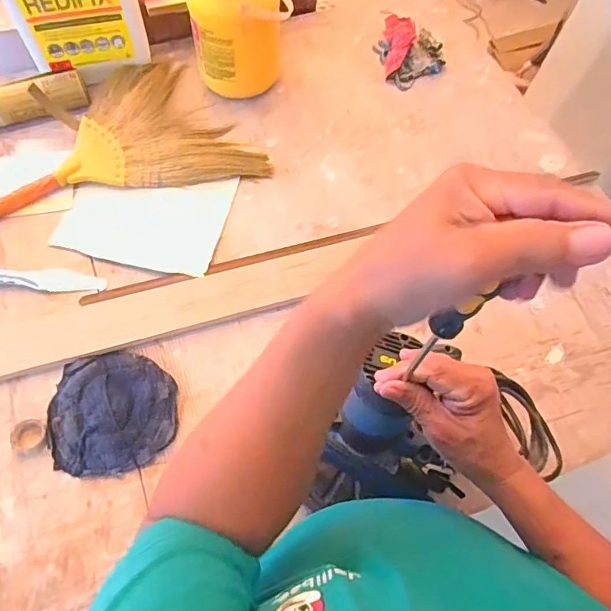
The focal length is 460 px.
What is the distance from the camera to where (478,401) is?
15.12 inches

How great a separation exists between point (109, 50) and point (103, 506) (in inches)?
31.80

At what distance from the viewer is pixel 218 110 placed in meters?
0.914

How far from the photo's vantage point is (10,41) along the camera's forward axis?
2.974 feet

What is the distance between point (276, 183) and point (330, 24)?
50.2cm

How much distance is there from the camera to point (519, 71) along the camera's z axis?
83.57 inches

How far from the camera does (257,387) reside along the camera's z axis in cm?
29.4

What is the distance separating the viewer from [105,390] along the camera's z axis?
0.641 metres

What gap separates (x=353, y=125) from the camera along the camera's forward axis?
93.0 centimetres

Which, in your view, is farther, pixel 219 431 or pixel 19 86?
pixel 19 86

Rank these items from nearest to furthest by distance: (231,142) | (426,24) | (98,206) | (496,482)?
(496,482) < (98,206) < (231,142) < (426,24)

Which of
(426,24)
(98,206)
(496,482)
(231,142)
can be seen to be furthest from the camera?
(426,24)

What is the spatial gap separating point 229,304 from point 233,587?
1.616 feet

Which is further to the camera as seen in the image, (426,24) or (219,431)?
(426,24)

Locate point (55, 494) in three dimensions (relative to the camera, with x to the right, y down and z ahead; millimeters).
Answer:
(-327, 248, 597)

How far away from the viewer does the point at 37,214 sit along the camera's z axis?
0.776m

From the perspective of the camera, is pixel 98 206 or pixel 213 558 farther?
pixel 98 206

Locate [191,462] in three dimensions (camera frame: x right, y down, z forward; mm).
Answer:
(-75, 103, 302)

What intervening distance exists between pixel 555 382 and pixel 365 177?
1.535 feet

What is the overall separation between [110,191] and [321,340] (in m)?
0.660

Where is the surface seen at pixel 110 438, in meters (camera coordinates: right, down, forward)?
(-0.265, 0.180, 0.620)

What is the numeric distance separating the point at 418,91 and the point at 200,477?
93.8 cm

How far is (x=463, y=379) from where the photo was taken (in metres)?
0.390
